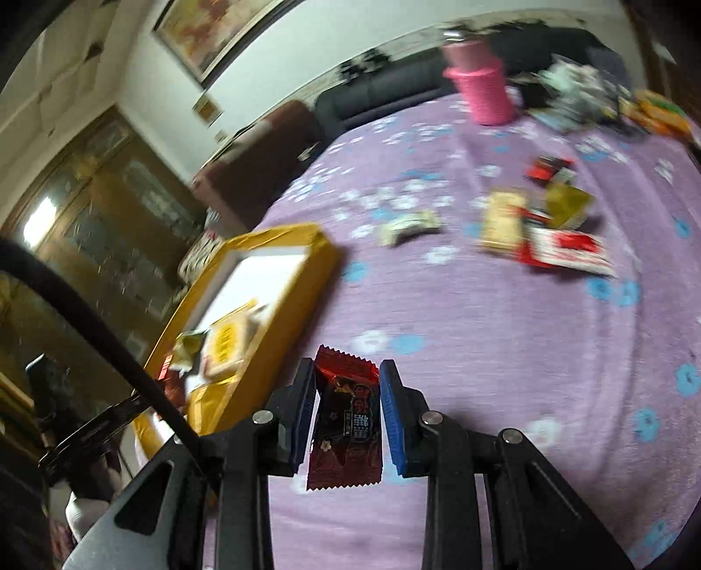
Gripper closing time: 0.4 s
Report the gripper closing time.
0.4 s

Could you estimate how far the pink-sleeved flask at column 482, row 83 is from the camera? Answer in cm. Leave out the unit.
25.6

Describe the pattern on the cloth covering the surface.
White and blue flowers

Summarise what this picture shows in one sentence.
A gripper holds a dark red snack packet above a cloth-covered surface with other packets and a yellow-edged box in a living space.

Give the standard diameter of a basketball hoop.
18 inches (about 46 cm)

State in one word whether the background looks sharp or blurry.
Blurry

